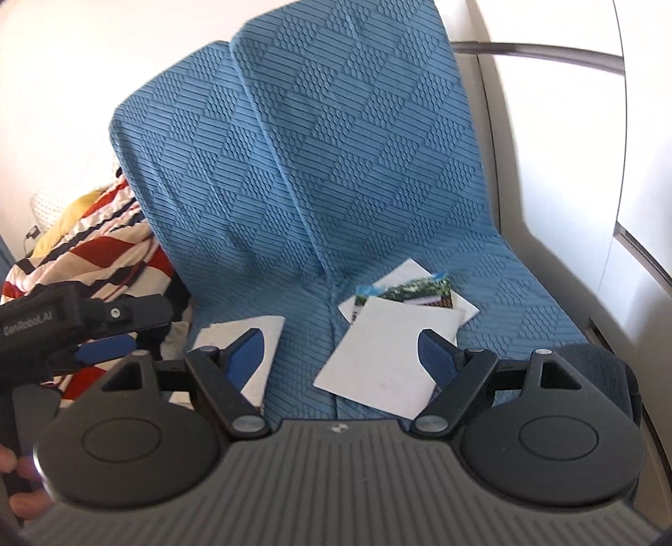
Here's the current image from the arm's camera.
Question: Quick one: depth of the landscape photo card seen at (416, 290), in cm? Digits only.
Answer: 52.8

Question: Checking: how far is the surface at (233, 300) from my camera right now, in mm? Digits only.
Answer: 670

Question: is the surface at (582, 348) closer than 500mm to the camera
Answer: yes

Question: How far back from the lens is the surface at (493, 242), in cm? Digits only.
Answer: 56.2

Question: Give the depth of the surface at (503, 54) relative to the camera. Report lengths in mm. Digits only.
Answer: 377

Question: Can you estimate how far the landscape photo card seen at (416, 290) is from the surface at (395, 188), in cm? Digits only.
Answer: 18.5

